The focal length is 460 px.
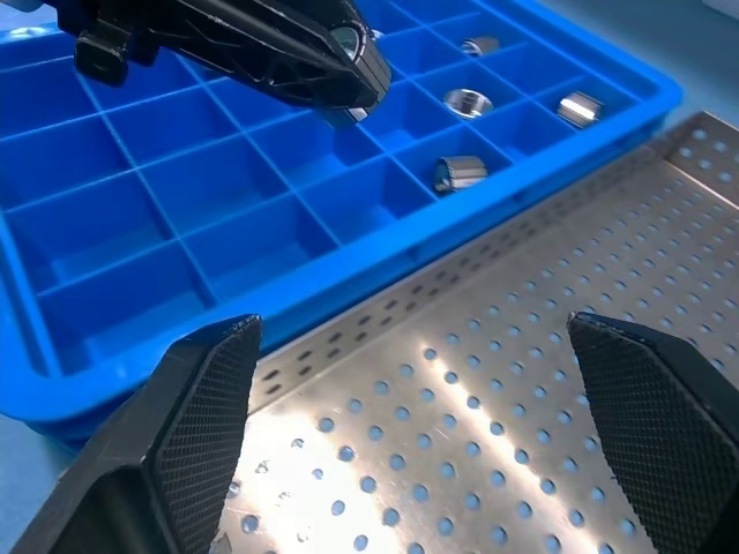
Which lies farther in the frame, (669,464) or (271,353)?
(271,353)

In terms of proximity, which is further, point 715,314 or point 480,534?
point 715,314

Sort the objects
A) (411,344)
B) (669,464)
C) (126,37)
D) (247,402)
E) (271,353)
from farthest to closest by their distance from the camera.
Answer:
1. (411,344)
2. (271,353)
3. (126,37)
4. (247,402)
5. (669,464)

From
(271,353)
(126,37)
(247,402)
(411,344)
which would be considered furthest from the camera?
(411,344)

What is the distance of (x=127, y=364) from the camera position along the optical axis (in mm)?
143

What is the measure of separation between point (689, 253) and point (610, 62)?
0.136 meters

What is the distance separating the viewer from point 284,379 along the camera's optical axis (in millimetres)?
195

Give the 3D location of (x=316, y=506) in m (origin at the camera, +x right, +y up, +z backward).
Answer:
(-0.019, -0.092, -0.183)

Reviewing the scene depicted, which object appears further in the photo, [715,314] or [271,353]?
[715,314]

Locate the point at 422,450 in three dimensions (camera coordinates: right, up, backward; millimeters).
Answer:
(25, -76, -199)

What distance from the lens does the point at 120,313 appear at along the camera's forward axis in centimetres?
20.4

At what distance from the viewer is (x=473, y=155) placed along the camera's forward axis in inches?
10.59

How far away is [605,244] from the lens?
285 millimetres

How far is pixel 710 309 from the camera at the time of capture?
0.869ft

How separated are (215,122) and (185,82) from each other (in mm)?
37

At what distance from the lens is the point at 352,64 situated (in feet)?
0.461

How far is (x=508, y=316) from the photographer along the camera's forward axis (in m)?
0.245

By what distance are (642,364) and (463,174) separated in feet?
0.643

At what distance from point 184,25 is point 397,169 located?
14.1cm

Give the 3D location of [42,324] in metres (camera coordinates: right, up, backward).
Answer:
(-0.114, -0.017, -0.159)

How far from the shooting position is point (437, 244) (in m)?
0.216

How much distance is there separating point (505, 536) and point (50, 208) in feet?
0.800

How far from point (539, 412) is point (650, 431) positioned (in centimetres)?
15.2
